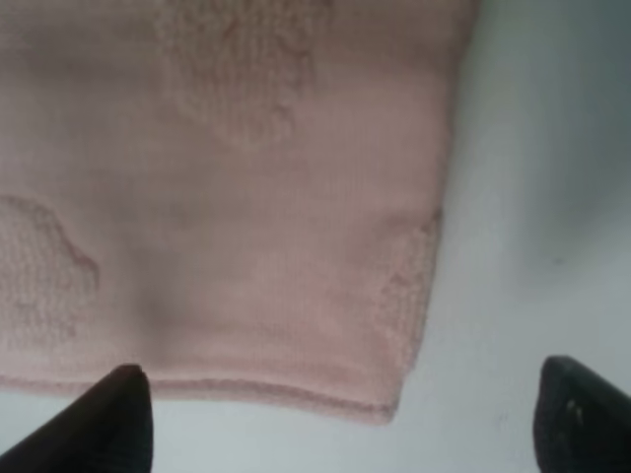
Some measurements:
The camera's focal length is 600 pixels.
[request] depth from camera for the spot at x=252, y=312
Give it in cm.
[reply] 14.5 centimeters
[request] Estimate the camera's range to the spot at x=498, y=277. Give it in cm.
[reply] 14.1 centimeters
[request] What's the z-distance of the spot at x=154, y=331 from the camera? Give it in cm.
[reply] 14.6 centimeters
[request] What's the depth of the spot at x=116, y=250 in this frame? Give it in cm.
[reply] 13.8 centimeters
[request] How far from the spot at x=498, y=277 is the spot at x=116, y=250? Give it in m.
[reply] 0.089 meters
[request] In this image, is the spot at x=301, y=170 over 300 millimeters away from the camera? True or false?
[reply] false
